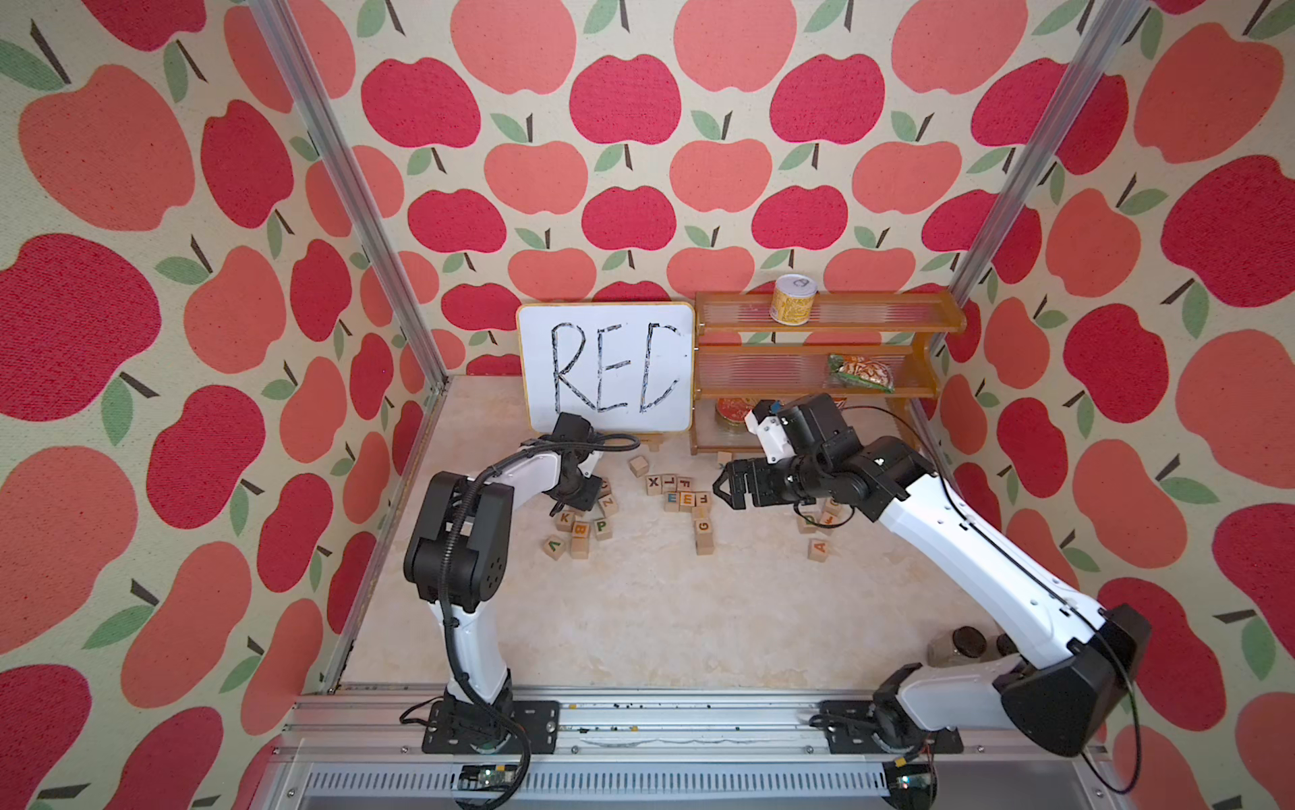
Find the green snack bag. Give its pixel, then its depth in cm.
(864, 370), 95.5 cm
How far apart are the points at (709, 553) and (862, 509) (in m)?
0.44
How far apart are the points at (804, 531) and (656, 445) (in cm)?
35.1
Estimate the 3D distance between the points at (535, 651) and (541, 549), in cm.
17.8
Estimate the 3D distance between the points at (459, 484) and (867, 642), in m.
0.71
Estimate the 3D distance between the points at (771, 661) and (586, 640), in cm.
31.1
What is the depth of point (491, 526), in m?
0.52
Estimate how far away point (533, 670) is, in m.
0.81
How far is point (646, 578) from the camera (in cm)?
90.9
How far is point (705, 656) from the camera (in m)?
0.82
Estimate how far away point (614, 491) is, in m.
1.02
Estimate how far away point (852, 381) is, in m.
0.96
